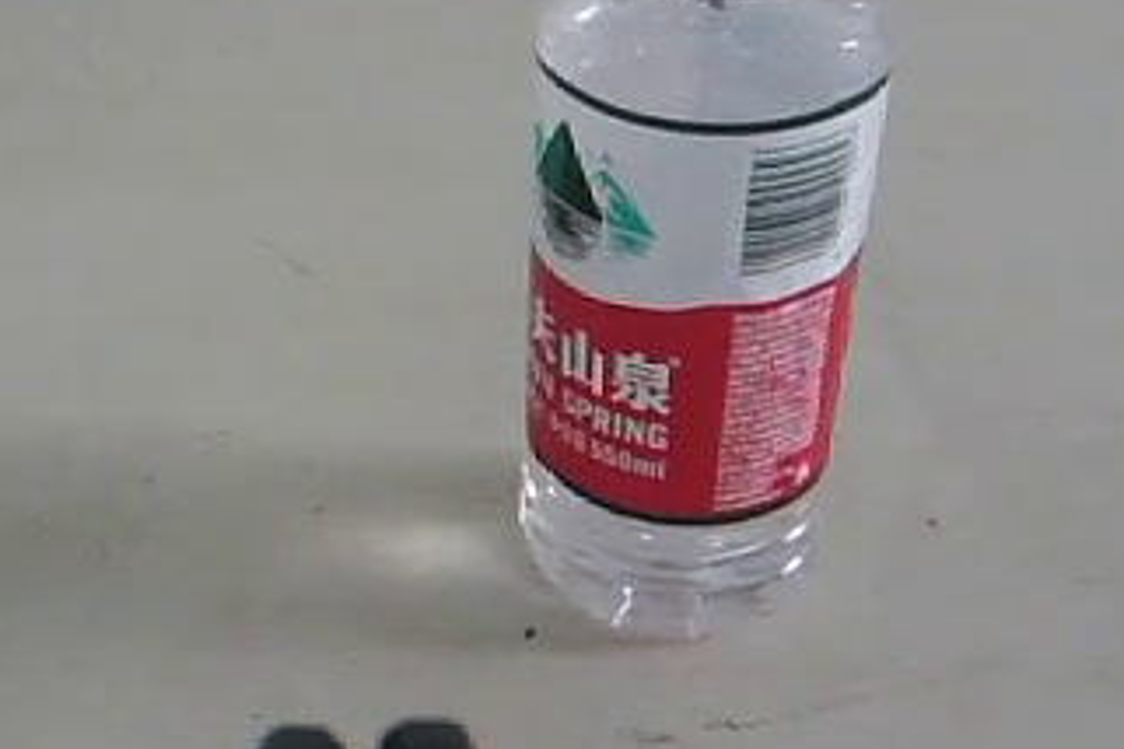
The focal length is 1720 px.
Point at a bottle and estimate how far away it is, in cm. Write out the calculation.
Position in the image: (716, 68)
Opposite edges: (538, 118), (881, 131)
Apparent size = √((881 - 538)² + (131 - 118)²) = 343 px
True size ≈ 6.2 cm
Distance from the camera = focal length × true size / apparent size = 1720 × 6.2 / 343 = 31.1 cm
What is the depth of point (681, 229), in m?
0.311
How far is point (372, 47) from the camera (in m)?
0.606
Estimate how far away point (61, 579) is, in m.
0.390
